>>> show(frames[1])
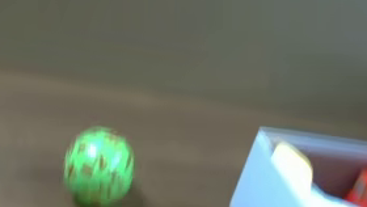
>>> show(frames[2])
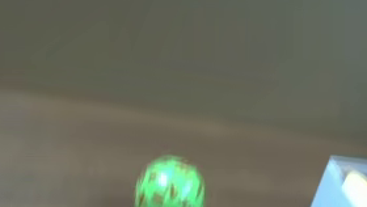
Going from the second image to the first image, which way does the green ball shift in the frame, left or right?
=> left
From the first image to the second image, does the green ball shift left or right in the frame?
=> right
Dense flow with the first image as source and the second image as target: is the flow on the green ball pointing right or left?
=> right
